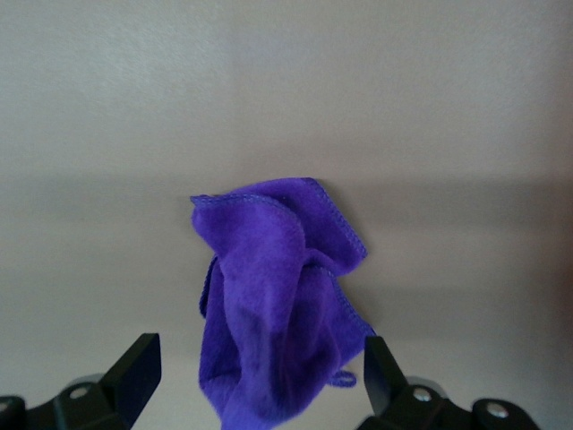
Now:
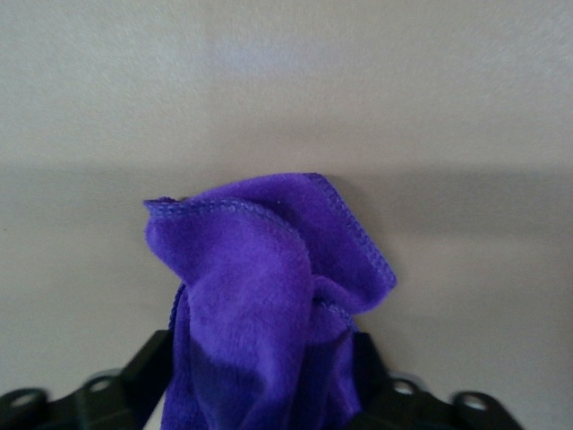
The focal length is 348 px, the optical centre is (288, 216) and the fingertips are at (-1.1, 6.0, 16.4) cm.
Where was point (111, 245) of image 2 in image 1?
[160, 230]
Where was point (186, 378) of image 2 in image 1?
[219, 322]
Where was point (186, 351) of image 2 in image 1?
[219, 303]
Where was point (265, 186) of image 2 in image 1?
[274, 187]
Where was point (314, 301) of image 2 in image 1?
[309, 265]
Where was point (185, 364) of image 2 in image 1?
[218, 312]
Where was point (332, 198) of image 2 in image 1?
[321, 194]
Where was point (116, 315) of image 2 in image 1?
[162, 282]
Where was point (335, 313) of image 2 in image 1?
[323, 273]
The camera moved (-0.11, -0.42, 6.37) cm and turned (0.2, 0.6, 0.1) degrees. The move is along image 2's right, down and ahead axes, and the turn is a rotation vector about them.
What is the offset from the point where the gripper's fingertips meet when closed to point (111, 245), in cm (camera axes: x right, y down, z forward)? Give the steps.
Match in image 1: (160, 230)
Lens distortion: small
With the camera's turn undone = (160, 230) rotated by (-0.2, -0.6, -0.1) degrees = (156, 232)
Parallax in x = 156 - 111 = 45 px
Pixels from centre = 156 - 288 = -132 px
Depth = (focal length × move right - pixels from centre × move ahead) / parallax = (348 × (-0.11) - (-132) × 6.37) / 45 = (-38.28 - (-840.84)) / 45 = 802.56 / 45 = 17.8 cm
Right of the camera = (x - centre x) × depth / focal length = (111 - 288) × 17.8 / 348 = -9.1 cm
Down from the camera = (y - centre y) × depth / focal length = (245 - 216) × 17.8 / 348 = 1.5 cm
From the fingertips = (right, down, depth) - fingertips = (-9.1, 1.5, 17.8) - (-1.1, 6.0, 16.4) = (-8.0, -4.5, 1.4) cm
Between the fingers? no
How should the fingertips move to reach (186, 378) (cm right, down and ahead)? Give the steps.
Match in image 1: (219, 322)
Lens distortion: small
With the camera's turn undone = (219, 322) rotated by (-0.2, -0.6, -0.1) degrees = (215, 324)
Parallax in y = 324 - 378 = -54 px
Pixels from centre = 324 - 216 = 108 px
Depth = (focal length × move down - pixels from centre × move ahead) / parallax = (348 × (-0.42) - 108 × 6.37) / (-54) = (-146.16 - 687.96) / (-54) = -834.12 / (-54) = 15.4 cm
Right of the camera = (x - centre x) × depth / focal length = (186 - 288) × 15.4 / 348 = -4.5 cm
Down from the camera = (y - centre y) × depth / focal length = (378 - 216) × 15.4 / 348 = 7.2 cm
From the fingertips = (right, down, depth) - fingertips = (-4.5, 7.2, 15.4) - (-1.1, 6.0, 16.4) = (-3.4, 1.2, -1.0) cm
Between the fingers? maybe
